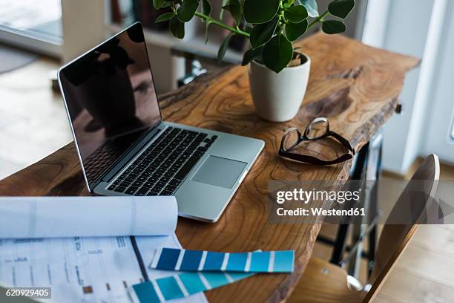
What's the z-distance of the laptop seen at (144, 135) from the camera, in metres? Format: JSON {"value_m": 1.650}
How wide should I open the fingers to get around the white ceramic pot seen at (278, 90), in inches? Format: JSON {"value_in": 5.2}
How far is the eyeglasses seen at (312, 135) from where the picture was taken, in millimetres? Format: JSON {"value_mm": 1739}
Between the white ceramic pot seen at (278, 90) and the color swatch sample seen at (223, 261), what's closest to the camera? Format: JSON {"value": "color swatch sample"}
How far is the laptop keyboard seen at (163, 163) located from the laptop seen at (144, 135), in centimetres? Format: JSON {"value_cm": 9.4}
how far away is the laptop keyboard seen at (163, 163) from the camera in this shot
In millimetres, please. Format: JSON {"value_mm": 1583}
